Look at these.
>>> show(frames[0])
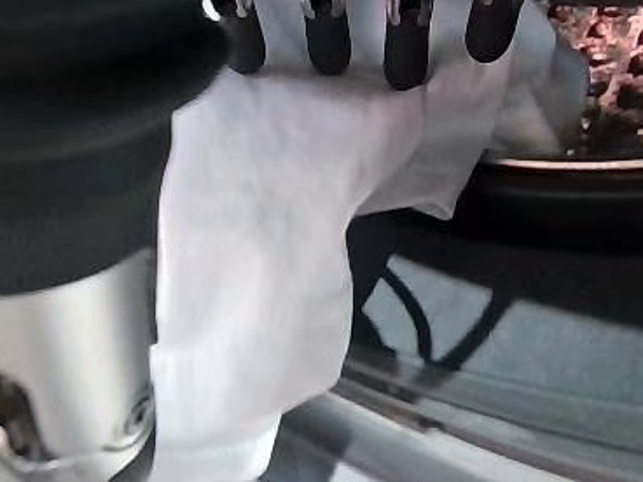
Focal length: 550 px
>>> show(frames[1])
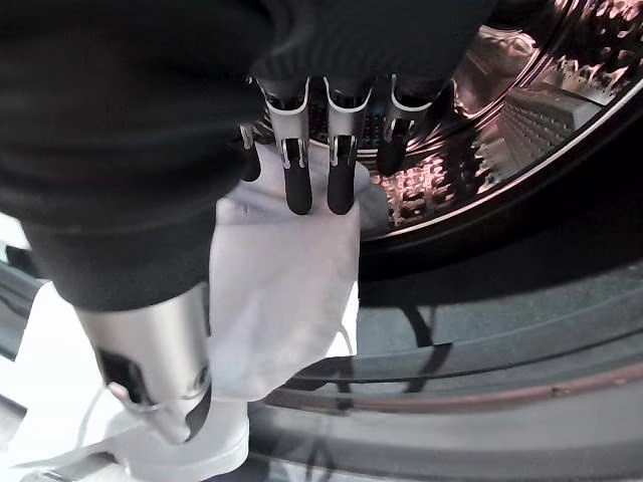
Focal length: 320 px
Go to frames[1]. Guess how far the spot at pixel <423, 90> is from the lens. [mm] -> 100 mm.
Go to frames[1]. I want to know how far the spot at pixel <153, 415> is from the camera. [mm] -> 82 mm.
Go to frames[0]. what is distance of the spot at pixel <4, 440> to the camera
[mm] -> 81 mm.
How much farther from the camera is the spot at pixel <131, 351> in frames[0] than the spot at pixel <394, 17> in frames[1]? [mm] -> 25 mm.
